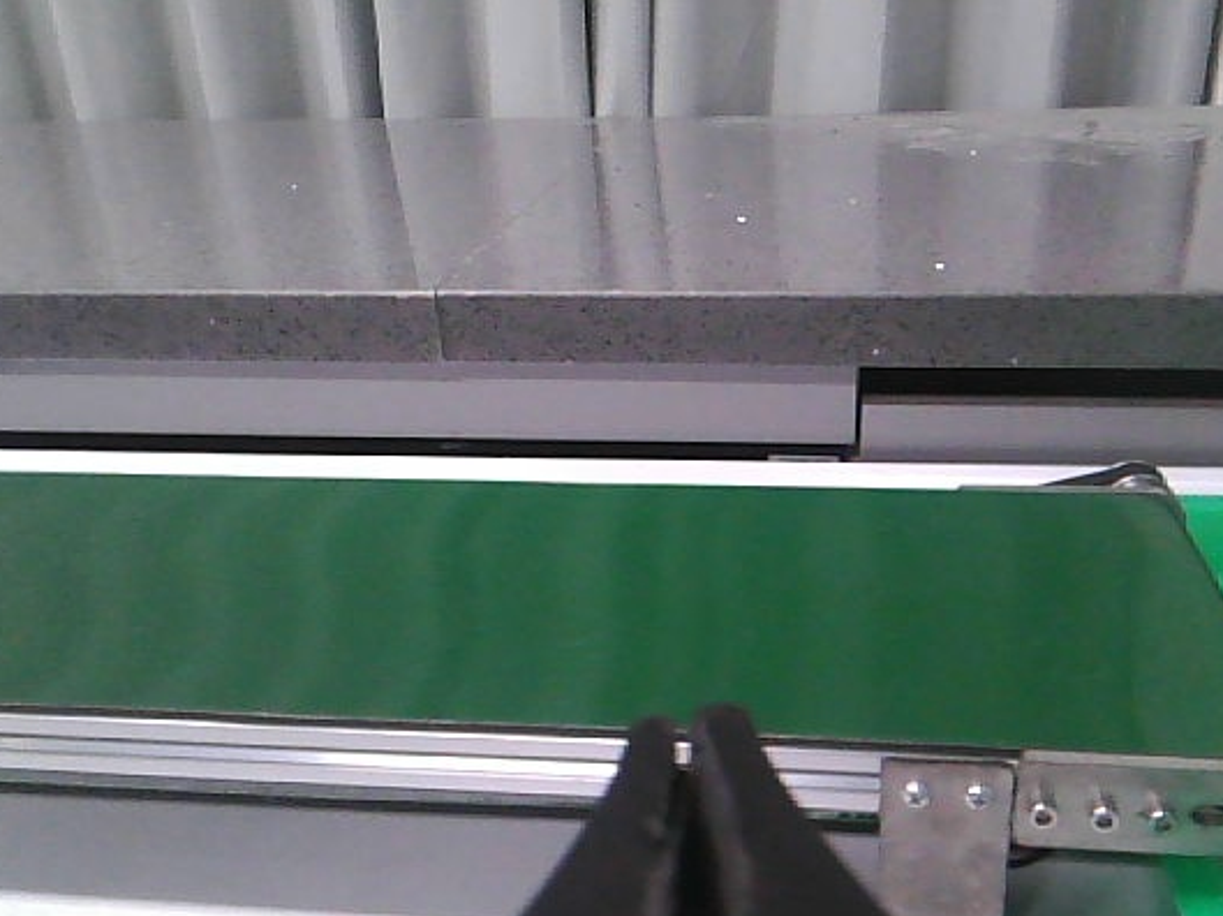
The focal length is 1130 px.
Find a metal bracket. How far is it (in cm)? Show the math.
Pixel: (946, 810)
Edges: (881, 860), (1006, 860)
Size in the image = 1006 − 881 = 125 px
Actual size ≈ 3.2 cm
Depth = focal length × actual size / size in the image = 1130 × 3.2 / 125 = 28.9 cm
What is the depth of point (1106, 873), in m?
0.34
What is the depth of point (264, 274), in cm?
61.5
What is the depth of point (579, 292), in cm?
57.3
